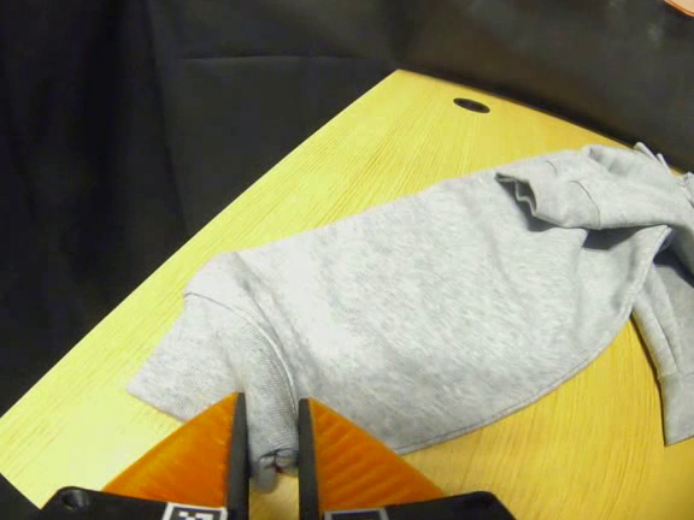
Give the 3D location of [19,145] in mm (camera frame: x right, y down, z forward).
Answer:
(-358, -148, 297)

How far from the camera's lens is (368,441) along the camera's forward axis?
10.8 centimetres

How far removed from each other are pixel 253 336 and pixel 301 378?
0.028m

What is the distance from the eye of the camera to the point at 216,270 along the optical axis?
0.172 meters

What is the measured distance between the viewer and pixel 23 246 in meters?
0.346

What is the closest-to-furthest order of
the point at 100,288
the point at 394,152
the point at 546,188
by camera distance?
1. the point at 546,188
2. the point at 394,152
3. the point at 100,288

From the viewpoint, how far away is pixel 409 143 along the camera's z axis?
35.9cm

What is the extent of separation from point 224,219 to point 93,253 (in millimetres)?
376

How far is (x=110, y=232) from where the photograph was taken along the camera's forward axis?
0.499m

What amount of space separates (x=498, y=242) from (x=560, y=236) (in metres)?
0.051

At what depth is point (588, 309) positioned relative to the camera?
0.208 m

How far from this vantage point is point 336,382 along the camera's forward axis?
15.3cm

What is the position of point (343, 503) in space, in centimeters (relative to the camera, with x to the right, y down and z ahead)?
(0.2, 6.7, 7.6)

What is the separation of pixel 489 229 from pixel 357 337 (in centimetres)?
13.1

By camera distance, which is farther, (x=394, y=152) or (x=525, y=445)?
(x=394, y=152)

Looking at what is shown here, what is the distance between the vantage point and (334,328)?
0.563 feet

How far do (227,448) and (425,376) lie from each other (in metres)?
0.095

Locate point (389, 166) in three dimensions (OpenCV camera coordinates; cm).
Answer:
(3.8, -8.9, 31.9)

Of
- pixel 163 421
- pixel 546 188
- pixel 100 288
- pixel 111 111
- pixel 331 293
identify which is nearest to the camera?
pixel 163 421

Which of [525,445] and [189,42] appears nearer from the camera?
[525,445]

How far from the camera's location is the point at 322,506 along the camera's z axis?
75 millimetres

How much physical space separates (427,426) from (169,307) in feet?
0.452
